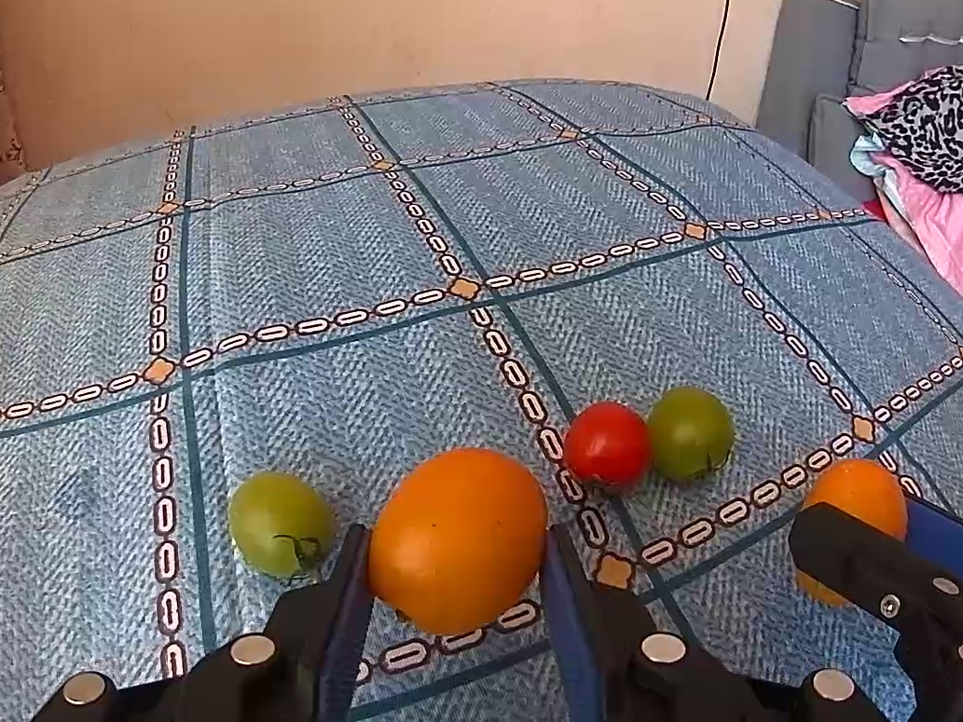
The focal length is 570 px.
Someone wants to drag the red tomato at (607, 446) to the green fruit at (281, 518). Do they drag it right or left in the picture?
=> left
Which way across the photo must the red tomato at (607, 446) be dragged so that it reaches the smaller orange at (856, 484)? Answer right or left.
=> right
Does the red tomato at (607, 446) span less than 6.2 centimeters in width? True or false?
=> true
